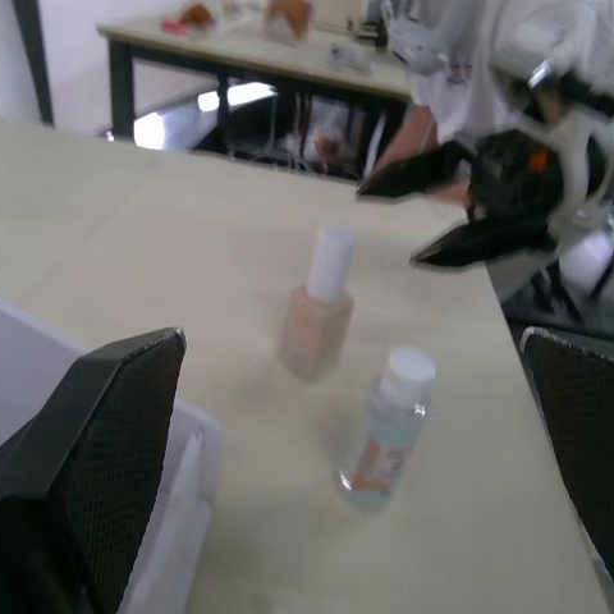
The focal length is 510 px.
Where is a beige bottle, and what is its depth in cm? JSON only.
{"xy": [321, 307], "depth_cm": 34.4}
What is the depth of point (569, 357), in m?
0.088
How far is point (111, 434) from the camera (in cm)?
6.8
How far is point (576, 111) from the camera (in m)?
0.269
